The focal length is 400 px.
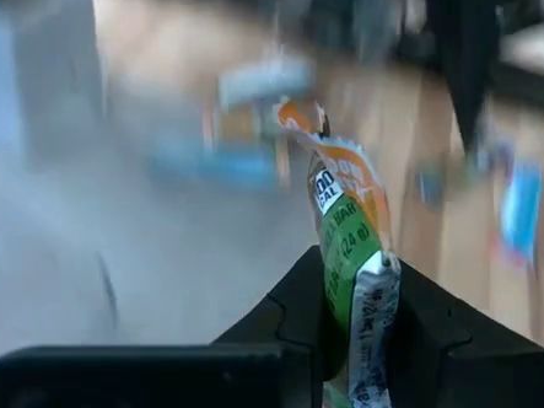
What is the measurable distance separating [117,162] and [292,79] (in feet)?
0.666

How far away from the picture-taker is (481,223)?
1.255 feet

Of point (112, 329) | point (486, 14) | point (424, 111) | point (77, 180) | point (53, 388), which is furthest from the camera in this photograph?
point (424, 111)

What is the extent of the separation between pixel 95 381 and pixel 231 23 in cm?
51.9

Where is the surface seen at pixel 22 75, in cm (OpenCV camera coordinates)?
(-17.4, -9.1, 29.9)

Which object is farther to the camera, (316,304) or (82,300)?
(82,300)

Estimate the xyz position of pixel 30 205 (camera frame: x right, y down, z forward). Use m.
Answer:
(-0.197, 0.001, 0.350)

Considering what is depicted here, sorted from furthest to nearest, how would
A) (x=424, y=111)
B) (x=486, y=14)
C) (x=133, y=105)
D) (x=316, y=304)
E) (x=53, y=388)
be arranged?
(x=424, y=111) → (x=133, y=105) → (x=486, y=14) → (x=316, y=304) → (x=53, y=388)

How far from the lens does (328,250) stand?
78mm

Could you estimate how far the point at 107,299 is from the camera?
317mm

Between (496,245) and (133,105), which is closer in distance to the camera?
(496,245)

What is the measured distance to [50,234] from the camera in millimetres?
339

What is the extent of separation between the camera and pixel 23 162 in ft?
1.217

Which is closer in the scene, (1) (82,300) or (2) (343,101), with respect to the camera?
(1) (82,300)

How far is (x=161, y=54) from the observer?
18.00 inches

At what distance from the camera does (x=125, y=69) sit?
1.439ft

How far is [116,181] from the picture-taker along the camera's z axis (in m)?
0.369

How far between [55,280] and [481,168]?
1.360 feet

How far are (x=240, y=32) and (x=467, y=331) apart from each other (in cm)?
49.2

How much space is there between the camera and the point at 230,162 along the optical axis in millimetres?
382

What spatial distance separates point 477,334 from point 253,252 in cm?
29.2

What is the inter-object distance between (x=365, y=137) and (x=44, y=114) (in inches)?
11.70

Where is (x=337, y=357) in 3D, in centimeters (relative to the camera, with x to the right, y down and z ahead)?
(1.3, 3.1, 7.9)
